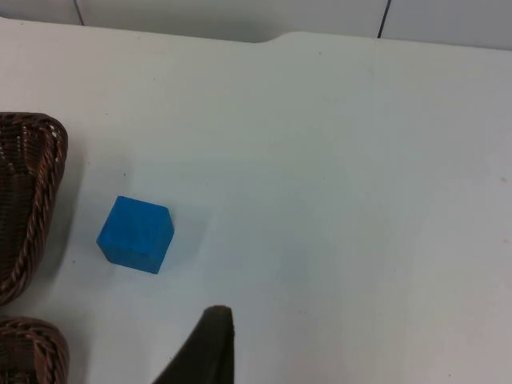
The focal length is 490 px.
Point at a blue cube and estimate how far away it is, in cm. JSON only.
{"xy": [136, 234], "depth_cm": 43.0}
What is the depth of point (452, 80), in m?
0.60
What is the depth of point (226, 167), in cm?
52.7
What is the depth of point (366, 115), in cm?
56.9
